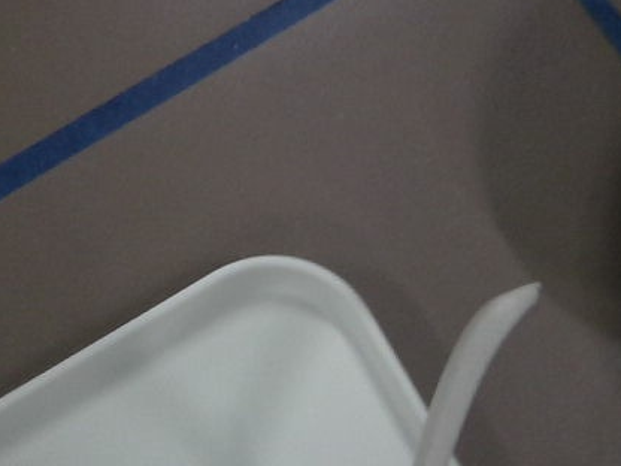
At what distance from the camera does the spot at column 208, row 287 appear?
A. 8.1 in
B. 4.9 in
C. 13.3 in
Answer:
A.
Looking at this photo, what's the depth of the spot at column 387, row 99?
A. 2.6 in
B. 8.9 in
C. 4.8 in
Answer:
B.
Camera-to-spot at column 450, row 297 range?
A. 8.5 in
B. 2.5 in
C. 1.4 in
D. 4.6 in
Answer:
A.
